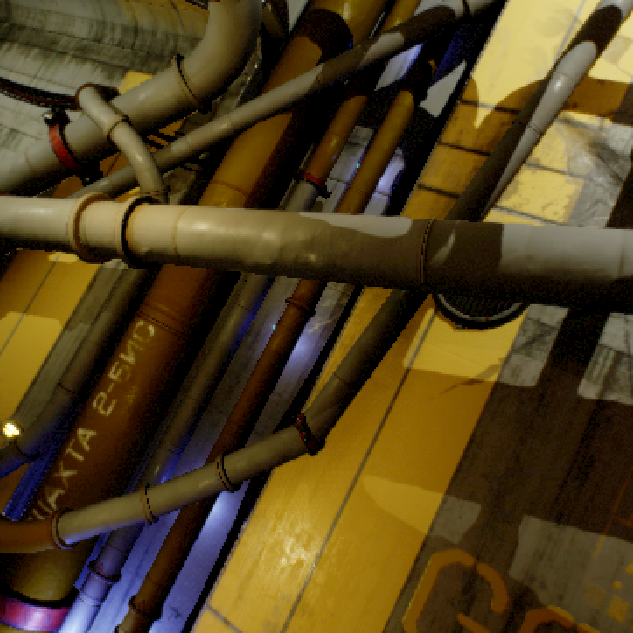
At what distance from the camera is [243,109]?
5591 millimetres

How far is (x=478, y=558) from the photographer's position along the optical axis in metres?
4.13

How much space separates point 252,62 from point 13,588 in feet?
19.2

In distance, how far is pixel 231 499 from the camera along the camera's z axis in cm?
535

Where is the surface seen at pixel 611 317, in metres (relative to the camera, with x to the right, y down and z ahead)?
(2.20, -0.01, 4.28)

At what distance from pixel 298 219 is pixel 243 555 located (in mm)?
2788

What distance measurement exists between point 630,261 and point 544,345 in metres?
1.30

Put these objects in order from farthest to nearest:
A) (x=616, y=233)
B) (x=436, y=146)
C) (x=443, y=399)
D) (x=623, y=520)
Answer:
(x=436, y=146) > (x=443, y=399) > (x=623, y=520) > (x=616, y=233)

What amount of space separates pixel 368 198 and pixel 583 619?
373 cm

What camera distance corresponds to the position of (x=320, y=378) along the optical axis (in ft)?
16.1

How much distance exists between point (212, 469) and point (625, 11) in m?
4.97

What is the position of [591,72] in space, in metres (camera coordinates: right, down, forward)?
(2.40, -2.15, 4.88)

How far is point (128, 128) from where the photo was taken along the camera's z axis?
5.53 metres

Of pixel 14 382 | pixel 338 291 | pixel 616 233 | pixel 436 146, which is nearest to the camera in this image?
pixel 616 233

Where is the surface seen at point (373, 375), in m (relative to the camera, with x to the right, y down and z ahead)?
(0.47, 0.48, 4.77)

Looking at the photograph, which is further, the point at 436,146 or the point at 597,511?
the point at 436,146

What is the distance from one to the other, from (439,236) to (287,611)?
309cm

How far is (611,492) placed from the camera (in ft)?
13.0

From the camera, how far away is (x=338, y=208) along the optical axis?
17.8ft

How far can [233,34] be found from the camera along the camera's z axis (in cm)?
515

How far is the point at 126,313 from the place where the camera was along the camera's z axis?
5.68 metres

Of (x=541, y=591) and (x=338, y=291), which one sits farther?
(x=338, y=291)

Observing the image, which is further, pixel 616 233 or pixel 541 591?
pixel 541 591
